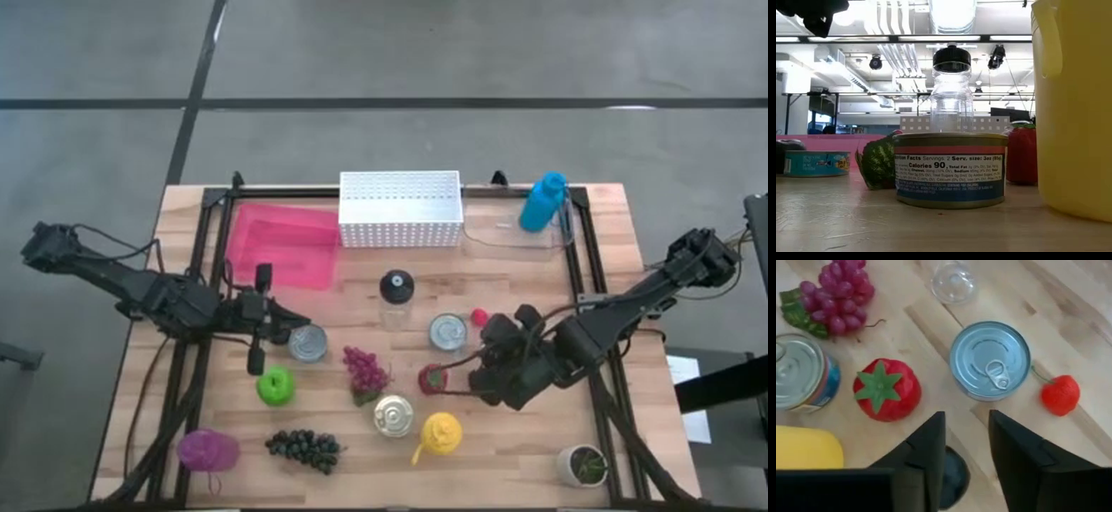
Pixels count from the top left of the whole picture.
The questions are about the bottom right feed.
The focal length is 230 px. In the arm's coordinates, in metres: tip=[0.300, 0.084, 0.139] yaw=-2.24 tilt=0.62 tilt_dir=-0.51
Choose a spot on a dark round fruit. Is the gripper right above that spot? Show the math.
Dark round fruit: at (952, 473)
Where the gripper would land: (974, 434)
Error right in the picture ≈ -0.019 m
Error up in the picture ≈ -0.036 m
Picture right, in the arm's axes = (cos(yaw), sin(yaw)) = (cos(-2.24), sin(-2.24)) = (-0.620, -0.784)
Picture up, in the arm's axes = (-sin(yaw), cos(yaw)) = (0.784, -0.620)
Move = error right * picture right + error up * picture up = -0.019 * (-0.620, -0.784) + (-0.036) * (0.784, -0.620) = (-0.016, 0.037) m
Target = tip + move = (0.300, 0.084) + (-0.016, 0.037) = (0.284, 0.121) m
Distance to move = sqrt((-0.016)^2 + 0.037^2) = 0.040 m
Lined up (within 0.02 m)? 0.040 >= 0.02, so no
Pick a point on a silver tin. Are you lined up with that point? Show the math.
Silver tin: at (989, 360)
Where the gripper would land: (974, 434)
Error right in the picture ≈ 0.018 m
Error up in the picture ≈ 0.075 m
Picture right, in the arm's axes = (cos(yaw), sin(yaw)) = (cos(-2.24), sin(-2.24)) = (-0.620, -0.784)
Picture up, in the arm's axes = (-sin(yaw), cos(yaw)) = (0.784, -0.620)
Move = error right * picture right + error up * picture up = 0.018 * (-0.620, -0.784) + 0.075 * (0.784, -0.620) = (0.048, -0.061) m
Target = tip + move = (0.300, 0.084) + (0.048, -0.061) = (0.348, 0.023) m
Distance to move = sqrt(0.048^2 + (-0.061)^2) = 0.078 m
Lined up (within 0.02 m)? 0.078 >= 0.02, so no
